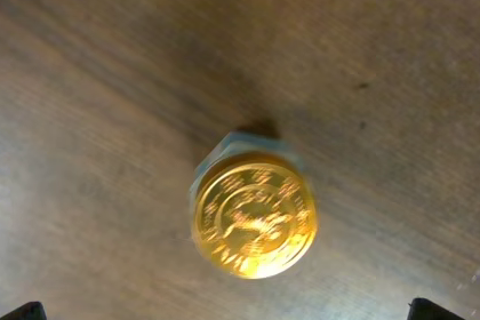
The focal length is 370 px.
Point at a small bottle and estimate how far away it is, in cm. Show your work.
Position in the image: (250, 198)
Edge pixels: (190, 205), (313, 205)
Apparent size = 313 - 190 = 123 px
Actual size ≈ 3.7 cm
Depth = focal length * actual size / apparent size = 370 * 3.7 / 123 = 11.1 cm
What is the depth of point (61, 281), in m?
0.177
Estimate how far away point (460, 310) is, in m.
0.185
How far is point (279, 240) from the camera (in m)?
0.113
